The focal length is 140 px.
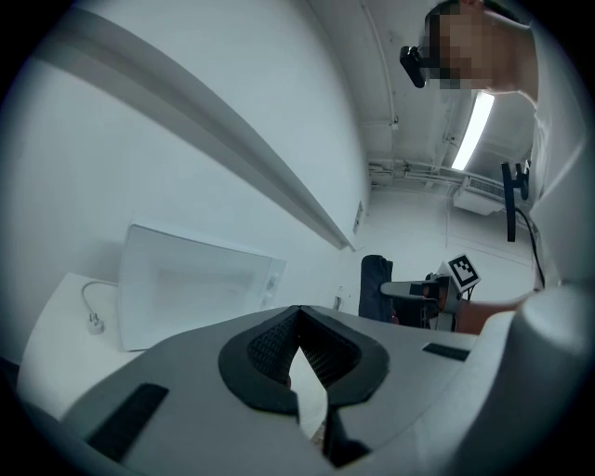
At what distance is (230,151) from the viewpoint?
603 millimetres

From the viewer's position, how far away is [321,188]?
1.078m

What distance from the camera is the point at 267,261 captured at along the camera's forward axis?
423mm

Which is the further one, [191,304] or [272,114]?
[272,114]

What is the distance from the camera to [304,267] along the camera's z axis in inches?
57.23

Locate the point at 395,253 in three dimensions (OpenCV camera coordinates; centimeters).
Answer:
(189.1, 30.8, 241.6)

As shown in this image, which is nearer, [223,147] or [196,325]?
[196,325]

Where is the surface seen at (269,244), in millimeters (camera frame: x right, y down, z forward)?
(-207, 52, 972)

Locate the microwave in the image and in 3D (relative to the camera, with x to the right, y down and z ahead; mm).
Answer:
[191,289], at (-216, 106, 235)

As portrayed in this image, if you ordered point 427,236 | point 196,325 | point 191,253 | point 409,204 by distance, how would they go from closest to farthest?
point 191,253, point 196,325, point 427,236, point 409,204

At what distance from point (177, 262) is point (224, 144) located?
638 millimetres

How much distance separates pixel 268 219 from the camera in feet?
3.028

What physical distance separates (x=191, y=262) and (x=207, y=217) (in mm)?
458

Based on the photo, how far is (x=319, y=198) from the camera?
1078 millimetres

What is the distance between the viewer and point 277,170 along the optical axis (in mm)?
813

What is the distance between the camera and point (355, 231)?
236.4 centimetres

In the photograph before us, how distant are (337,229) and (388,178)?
6.342 feet

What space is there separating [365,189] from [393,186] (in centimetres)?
96.1
